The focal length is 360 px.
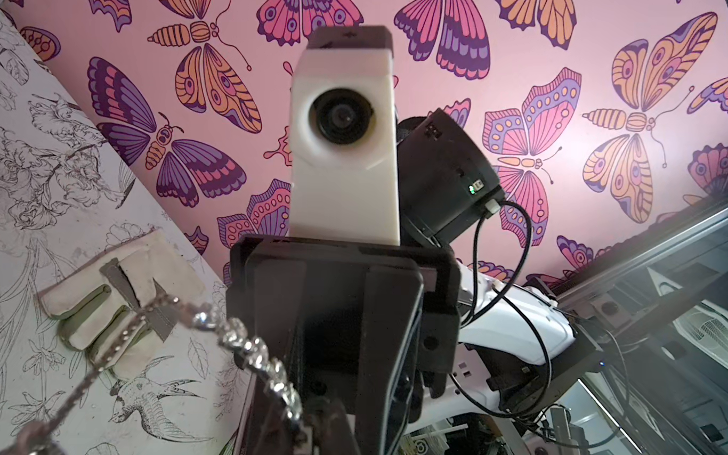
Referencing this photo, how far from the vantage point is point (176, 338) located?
1.577 ft

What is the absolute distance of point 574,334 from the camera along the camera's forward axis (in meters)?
0.427

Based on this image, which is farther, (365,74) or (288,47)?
(288,47)

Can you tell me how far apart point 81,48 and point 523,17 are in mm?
728

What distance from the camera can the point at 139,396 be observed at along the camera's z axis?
384 millimetres

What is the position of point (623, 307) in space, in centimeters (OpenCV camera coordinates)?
(44.8, 13.1, 72.3)

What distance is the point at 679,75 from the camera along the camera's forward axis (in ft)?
2.123

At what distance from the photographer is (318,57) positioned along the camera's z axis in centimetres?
11.3

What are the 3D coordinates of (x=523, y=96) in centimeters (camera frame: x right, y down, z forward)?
(25.6, -20.5, 63.8)

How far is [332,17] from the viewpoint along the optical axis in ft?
1.862

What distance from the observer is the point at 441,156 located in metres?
0.218

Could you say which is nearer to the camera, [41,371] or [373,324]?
[373,324]

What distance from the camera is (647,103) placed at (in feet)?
2.160

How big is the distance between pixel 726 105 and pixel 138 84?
97.0 centimetres

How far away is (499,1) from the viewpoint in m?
0.585

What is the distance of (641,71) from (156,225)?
0.823 m

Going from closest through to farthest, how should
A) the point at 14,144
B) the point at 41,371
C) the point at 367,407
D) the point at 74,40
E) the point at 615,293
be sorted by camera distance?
the point at 367,407, the point at 41,371, the point at 14,144, the point at 74,40, the point at 615,293

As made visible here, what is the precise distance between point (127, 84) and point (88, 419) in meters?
0.503

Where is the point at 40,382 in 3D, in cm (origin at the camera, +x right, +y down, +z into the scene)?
(-30.3, 13.7, 29.6)

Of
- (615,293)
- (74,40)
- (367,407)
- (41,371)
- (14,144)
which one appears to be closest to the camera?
(367,407)

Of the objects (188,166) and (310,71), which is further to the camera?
(188,166)

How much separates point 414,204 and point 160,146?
575 mm

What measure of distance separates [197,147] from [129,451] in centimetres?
45.3
